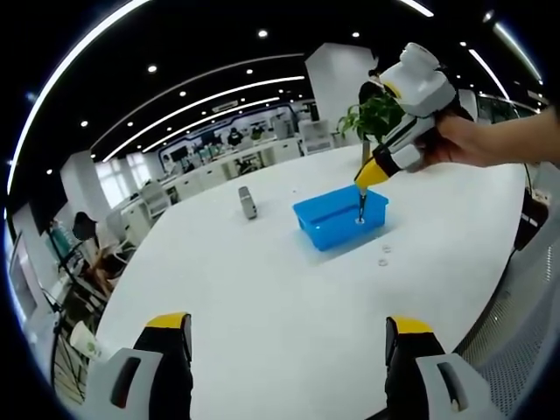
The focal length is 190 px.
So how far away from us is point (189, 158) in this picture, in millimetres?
It's roughly 4587 millimetres from the lens.
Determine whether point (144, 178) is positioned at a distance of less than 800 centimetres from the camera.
Yes.
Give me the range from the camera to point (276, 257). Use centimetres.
Roughly 34.3 centimetres.
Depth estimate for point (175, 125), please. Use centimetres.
That's 414.2 centimetres.
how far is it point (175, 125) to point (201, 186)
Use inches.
Roughly 145.0 inches.
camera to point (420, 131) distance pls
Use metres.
Estimated at 0.134 metres.
